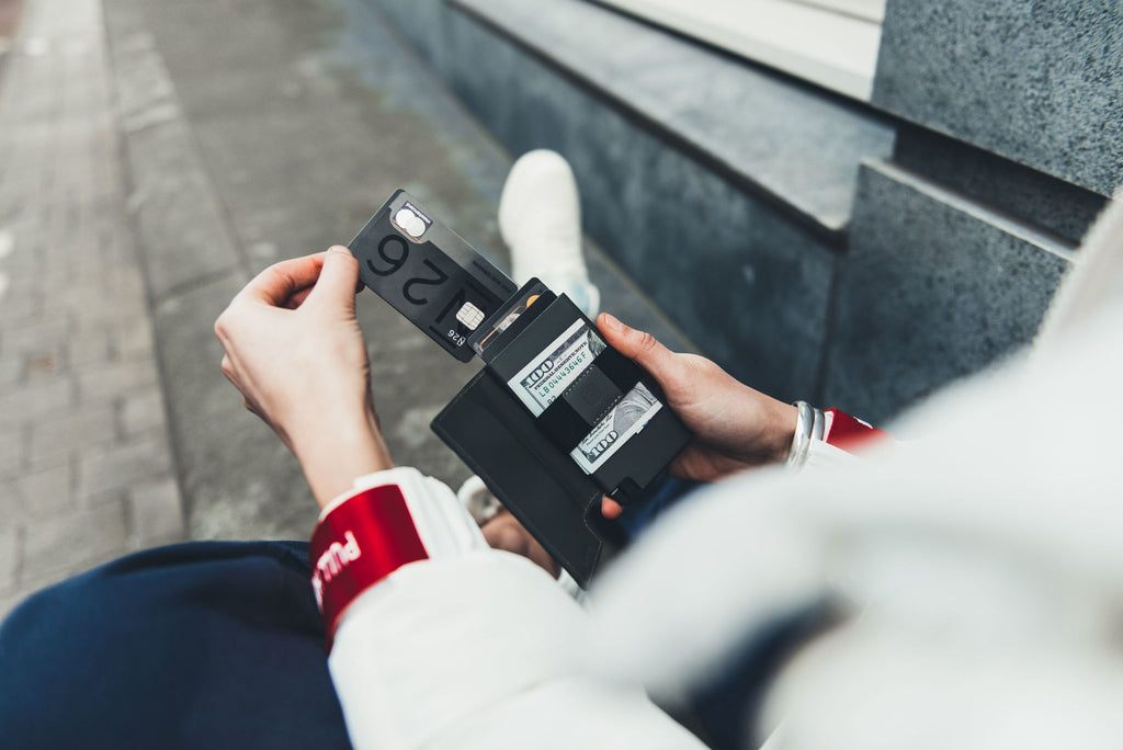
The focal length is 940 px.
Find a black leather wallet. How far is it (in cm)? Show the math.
Pixel: (557, 436)
Opposite edges: (501, 311), (611, 554)
Apparent size = sqrt((611 - 501)^2 + (554 - 311)^2) = 267 px
True size: about 15.7 cm
Depth = focal length * true size / apparent size = 940 * 15.7 / 267 = 55.3 cm
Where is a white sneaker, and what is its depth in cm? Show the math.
Pixel: (546, 228)
Opposite edges: (523, 154), (589, 316)
Apparent size = sqrt((589 - 523)^2 + (316 - 154)^2) = 175 px
True size: about 16.8 cm
Depth = focal length * true size / apparent size = 940 * 16.8 / 175 = 90.2 cm
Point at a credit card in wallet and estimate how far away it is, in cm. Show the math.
Pixel: (429, 273)
Opposite edges: (371, 219), (480, 322)
Apparent size = sqrt((480 - 371)^2 + (322 - 219)^2) = 150 px
True size: about 9.5 cm
Depth = focal length * true size / apparent size = 940 * 9.5 / 150 = 59.5 cm
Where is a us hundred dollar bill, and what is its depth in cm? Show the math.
Pixel: (556, 367)
Opposite edges: (521, 401), (593, 331)
Apparent size = sqrt((593 - 521)^2 + (401 - 331)^2) = 100 px
True size: about 5.8 cm
Depth = focal length * true size / apparent size = 940 * 5.8 / 100 = 54.5 cm
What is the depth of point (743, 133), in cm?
98.2
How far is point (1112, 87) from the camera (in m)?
0.581
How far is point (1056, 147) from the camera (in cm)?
62.6
